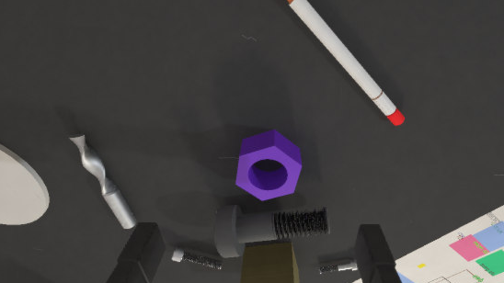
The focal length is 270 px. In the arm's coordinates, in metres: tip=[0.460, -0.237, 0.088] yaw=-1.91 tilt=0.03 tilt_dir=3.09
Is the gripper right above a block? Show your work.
Block: at (270, 280)
Where the gripper would land: (262, 162)
Gap right in the image ≈ 0.005 m
Gap up in the image ≈ -0.088 m
Image right, in the arm's axes = (cos(yaw), sin(yaw)) = (cos(-1.91), sin(-1.91)) = (-0.333, -0.943)
Image up, in the arm's axes = (-sin(yaw), cos(yaw)) = (0.943, -0.333)
Move = gap right × image right + gap up × image up = 0.005 × (-0.333, -0.943) + (-0.088) × (0.943, -0.333) = (-0.085, 0.025) m
Goal = tip + move = (0.460, -0.237) + (-0.085, 0.025) = (0.375, -0.212) m
Distance to move = √((-0.085)² + 0.025²) = 0.089 m
Lined up (within 0.02 m)? 0.089 ≥ 0.02, so no
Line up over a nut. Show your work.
Nut: at (272, 179)
Where the gripper would land: (262, 162)
Gap right in the image ≈ 0.007 m
Gap up in the image ≈ -0.007 m
Image right, in the arm's axes = (cos(yaw), sin(yaw)) = (cos(-1.91), sin(-1.91)) = (-0.333, -0.943)
Image up, in the arm's axes = (-sin(yaw), cos(yaw)) = (0.943, -0.333)
Move = gap right × image right + gap up × image up = 0.007 × (-0.333, -0.943) + (-0.007) × (0.943, -0.333) = (-0.009, -0.004) m
Goal = tip + move = (0.460, -0.237) + (-0.009, -0.004) = (0.451, -0.241) m
Distance to move = √((-0.009)² + (-0.004)²) = 0.010 m
Lined up already (within 0.02 m)? 0.010 < 0.02, so yes
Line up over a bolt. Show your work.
Bolt: at (261, 227)
Where the gripper would land: (262, 162)
Gap right in the image ≈ -0.001 m
Gap up in the image ≈ -0.039 m
Image right, in the arm's axes = (cos(yaw), sin(yaw)) = (cos(-1.91), sin(-1.91)) = (-0.333, -0.943)
Image up, in the arm's axes = (-sin(yaw), cos(yaw)) = (0.943, -0.333)
Move = gap right × image right + gap up × image up = -0.001 × (-0.333, -0.943) + (-0.039) × (0.943, -0.333) = (-0.036, 0.014) m
Goal = tip + move = (0.460, -0.237) + (-0.036, 0.014) = (0.424, -0.223) m
Distance to move = √((-0.036)² + 0.014²) = 0.039 m
Lined up already (within 0.02 m)? 0.039 ≥ 0.02, so no
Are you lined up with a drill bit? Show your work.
Drill bit: at (107, 185)
Where the gripper would land: (262, 162)
Gap right in the image ≈ -0.112 m
Gap up in the image ≈ -0.014 m
Image right, in the arm's axes = (cos(yaw), sin(yaw)) = (cos(-1.91), sin(-1.91)) = (-0.333, -0.943)
Image up, in the arm's axes = (-sin(yaw), cos(yaw)) = (0.943, -0.333)
Move = gap right × image right + gap up × image up = -0.112 × (-0.333, -0.943) + (-0.014) × (0.943, -0.333) = (0.024, 0.110) m
Goal = tip + move = (0.460, -0.237) + (0.024, 0.110) = (0.484, -0.127) m
Distance to move = √(0.024² + 0.110²) = 0.113 m
Lined up (within 0.02 m)? 0.113 ≥ 0.02, so no
